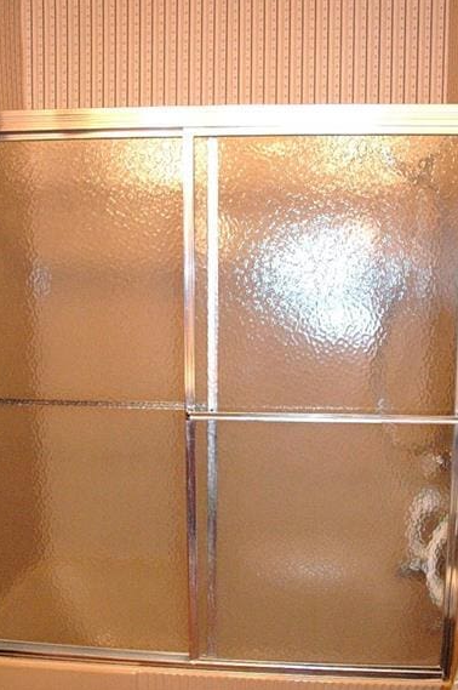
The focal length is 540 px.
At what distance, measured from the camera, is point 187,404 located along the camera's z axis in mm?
1478

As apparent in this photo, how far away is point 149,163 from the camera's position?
1487mm

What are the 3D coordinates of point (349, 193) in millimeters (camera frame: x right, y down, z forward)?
(316, -394, 1462)

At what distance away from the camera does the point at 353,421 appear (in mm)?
1462

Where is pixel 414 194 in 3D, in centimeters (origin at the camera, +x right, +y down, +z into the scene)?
(48, -39, 145)

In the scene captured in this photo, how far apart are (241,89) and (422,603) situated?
72.5 inches

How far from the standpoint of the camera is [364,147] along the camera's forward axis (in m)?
1.45

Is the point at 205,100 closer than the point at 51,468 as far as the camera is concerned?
No

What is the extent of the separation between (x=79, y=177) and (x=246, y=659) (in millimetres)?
1446

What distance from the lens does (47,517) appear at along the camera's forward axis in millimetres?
1584

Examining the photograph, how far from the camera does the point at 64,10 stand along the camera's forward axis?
6.91 feet

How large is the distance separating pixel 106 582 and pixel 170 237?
1.03m

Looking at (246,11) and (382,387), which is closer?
(382,387)

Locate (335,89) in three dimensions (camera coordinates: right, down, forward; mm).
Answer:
(387, -928, 2063)

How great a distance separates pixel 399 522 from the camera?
4.93ft

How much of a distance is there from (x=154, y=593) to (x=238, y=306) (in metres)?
0.88

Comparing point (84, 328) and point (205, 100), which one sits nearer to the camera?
point (84, 328)

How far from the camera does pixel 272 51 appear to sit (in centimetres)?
206

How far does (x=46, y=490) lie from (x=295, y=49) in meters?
1.75

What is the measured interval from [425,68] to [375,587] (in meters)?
1.78

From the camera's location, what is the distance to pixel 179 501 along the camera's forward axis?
153 cm
